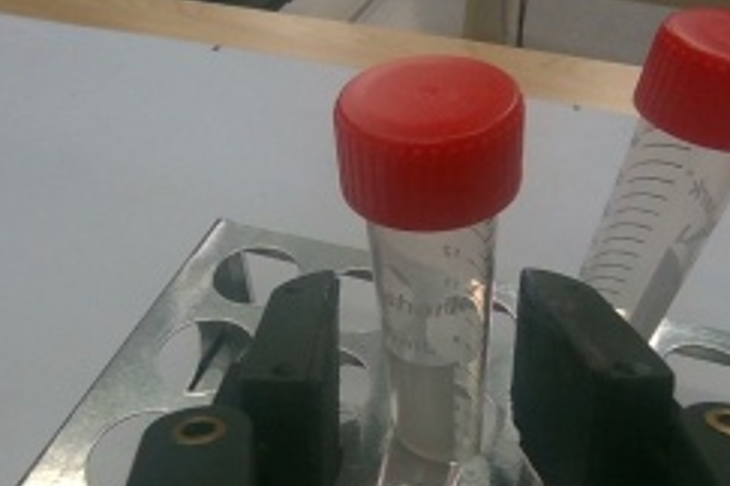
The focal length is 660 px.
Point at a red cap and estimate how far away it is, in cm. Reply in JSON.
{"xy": [428, 115], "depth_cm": 6.8}
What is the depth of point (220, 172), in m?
0.29
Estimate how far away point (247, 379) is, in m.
0.08
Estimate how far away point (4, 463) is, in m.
0.19
